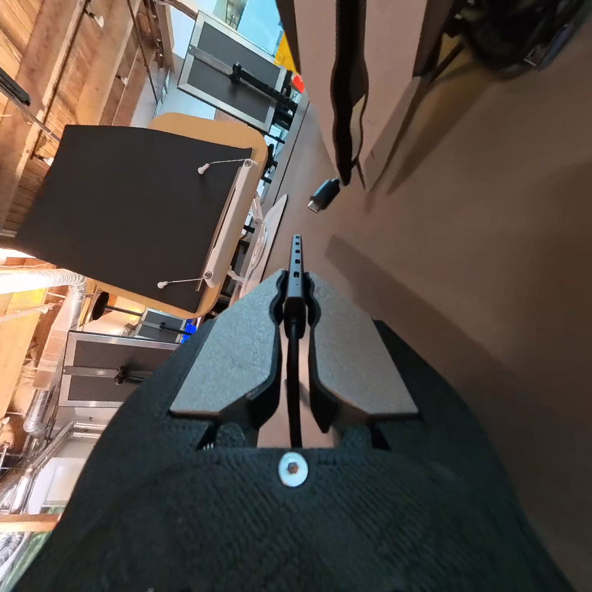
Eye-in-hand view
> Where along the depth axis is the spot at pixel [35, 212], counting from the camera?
503 millimetres
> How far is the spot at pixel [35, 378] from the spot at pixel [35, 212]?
5993 millimetres
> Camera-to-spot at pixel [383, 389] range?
70 millimetres
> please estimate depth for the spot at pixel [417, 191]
156 millimetres
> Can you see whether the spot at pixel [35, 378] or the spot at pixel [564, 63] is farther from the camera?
the spot at pixel [35, 378]
